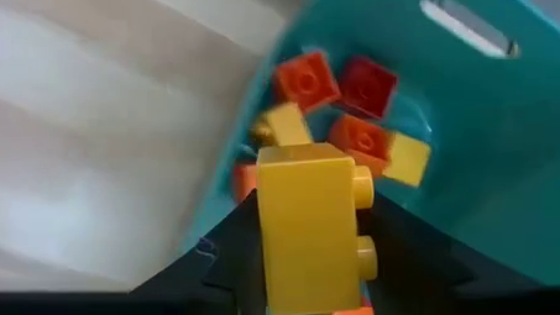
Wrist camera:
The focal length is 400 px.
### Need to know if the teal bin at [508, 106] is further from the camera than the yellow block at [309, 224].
yes

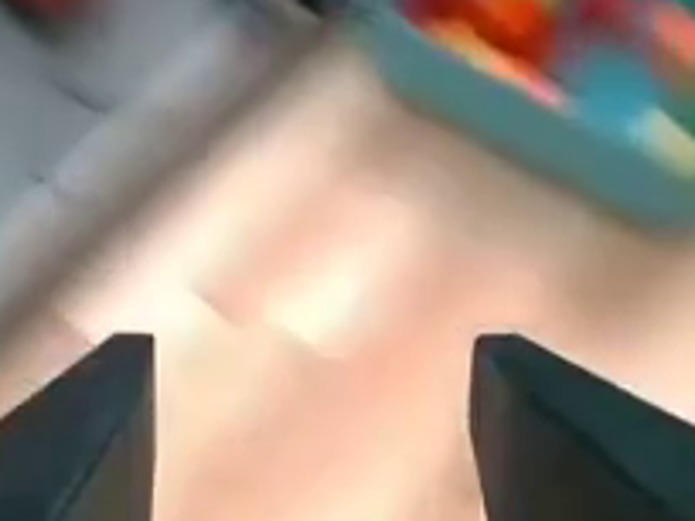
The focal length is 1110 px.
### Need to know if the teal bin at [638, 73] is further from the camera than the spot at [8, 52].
no

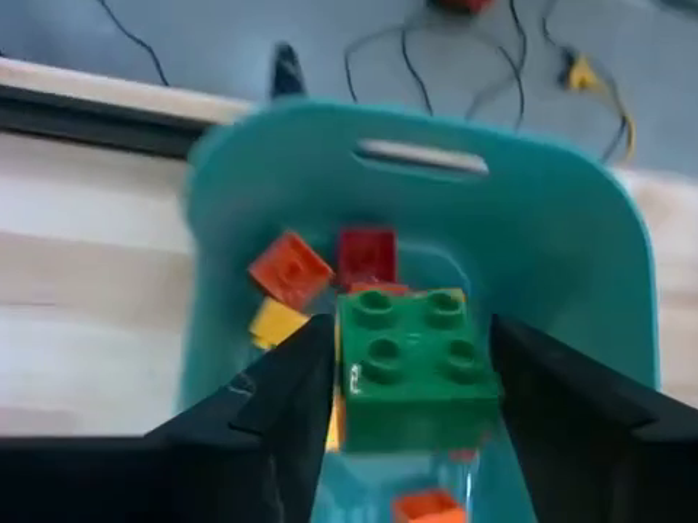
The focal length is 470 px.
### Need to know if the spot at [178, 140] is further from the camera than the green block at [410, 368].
yes

